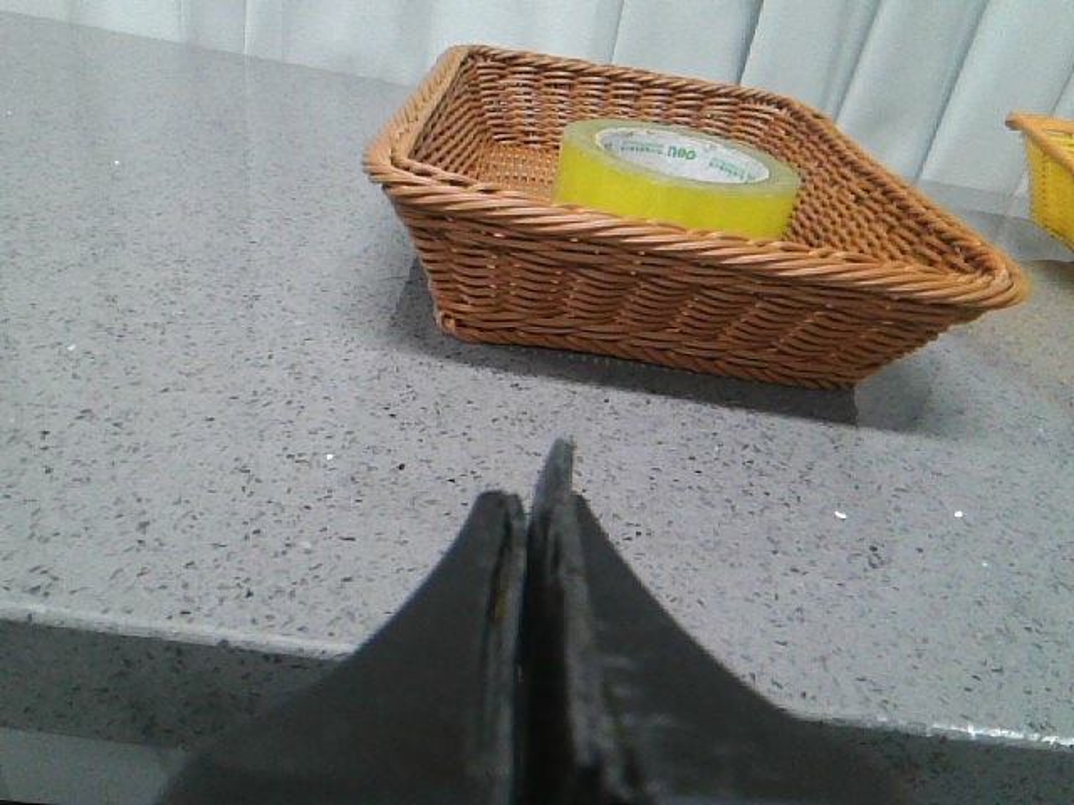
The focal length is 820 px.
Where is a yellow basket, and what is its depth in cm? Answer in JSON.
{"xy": [1046, 175], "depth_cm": 57.1}
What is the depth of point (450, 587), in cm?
9.0
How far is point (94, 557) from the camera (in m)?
0.193
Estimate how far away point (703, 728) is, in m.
0.064
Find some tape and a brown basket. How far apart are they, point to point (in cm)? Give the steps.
Tape: pixel (635, 168), depth ≈ 34.4 cm
Brown basket: pixel (875, 269), depth ≈ 27.3 cm
Offset in the image plane ≈ 8.7 cm
Depth offset = 34.4 - 27.3 = 7.1 cm
Distance = √(offset in the image plane² + depth offset²) = √(8.7² + 7.1²) = 11.2 cm
